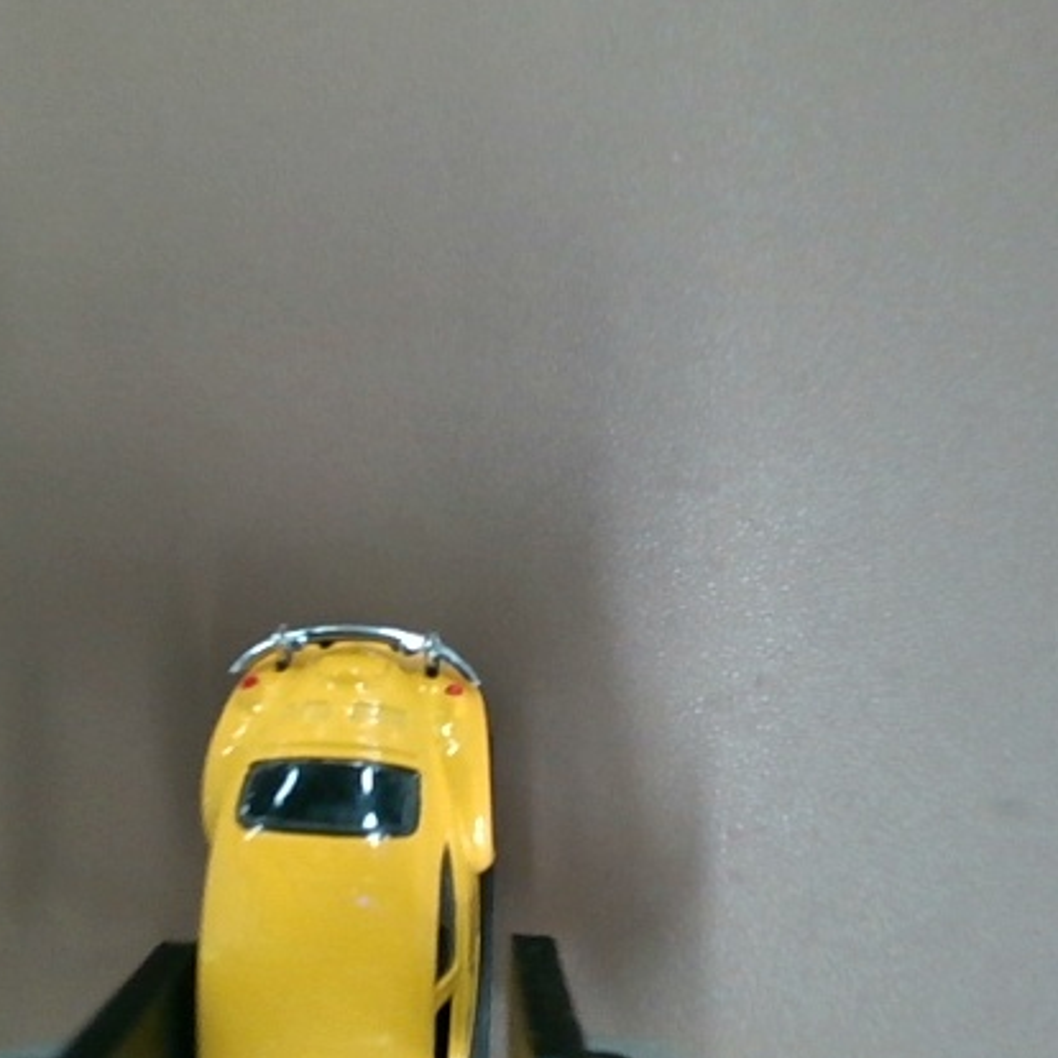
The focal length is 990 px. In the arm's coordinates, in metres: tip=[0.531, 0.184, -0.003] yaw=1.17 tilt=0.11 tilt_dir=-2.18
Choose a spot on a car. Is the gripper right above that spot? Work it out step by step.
Car: pixel (341, 882)
Going straight down, the gripper lands at: (354, 986)
Offset right in the picture ≈ 0.006 m
Offset up in the picture ≈ 0.031 m
Picture right, in the arm's axes = (cos(yaw), sin(yaw)) = (cos(1.17), sin(1.17)) = (0.390, 0.921)
Picture up, in the arm's axes = (-sin(yaw), cos(yaw)) = (-0.921, 0.390)
Move = offset right · picture right + offset up · picture up = 0.006 · (0.390, 0.921) + 0.031 · (-0.921, 0.390) = (-0.026, 0.018) m
New position = tip + move = (0.531, 0.184) + (-0.026, 0.018) = (0.505, 0.202) m
Length of the move = √((-0.026)² + 0.018²) = 0.032 m
Lined up (within 0.02 m)? 0.032 ≥ 0.02, so no
